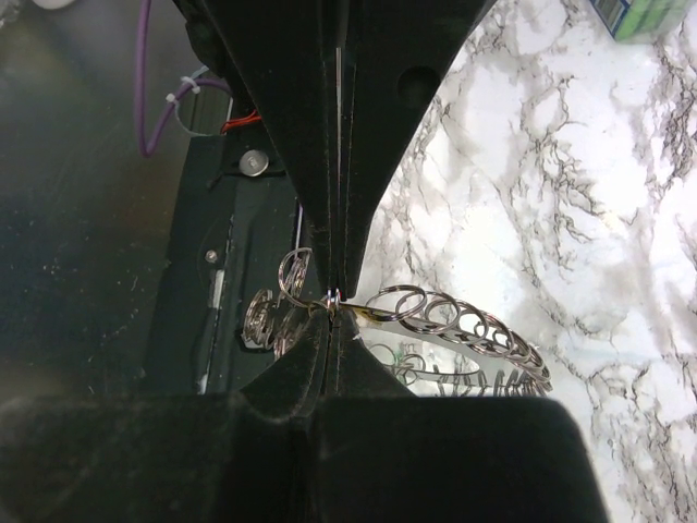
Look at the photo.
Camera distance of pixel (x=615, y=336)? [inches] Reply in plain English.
The distance from the camera to pixel (x=615, y=336) is 12.8 inches.

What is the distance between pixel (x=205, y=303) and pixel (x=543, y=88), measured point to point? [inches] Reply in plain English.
The vector from pixel (x=205, y=303) to pixel (x=543, y=88) has a length of 14.9 inches.

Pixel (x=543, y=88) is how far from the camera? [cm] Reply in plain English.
Looking through the camera, pixel (x=543, y=88) is about 40.9 centimeters away.

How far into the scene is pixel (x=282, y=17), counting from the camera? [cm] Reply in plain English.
The distance from the camera to pixel (x=282, y=17) is 6.9 centimeters.

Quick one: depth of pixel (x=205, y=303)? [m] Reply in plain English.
The distance from the camera to pixel (x=205, y=303) is 0.384 meters.

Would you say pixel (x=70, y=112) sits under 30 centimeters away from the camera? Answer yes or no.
No

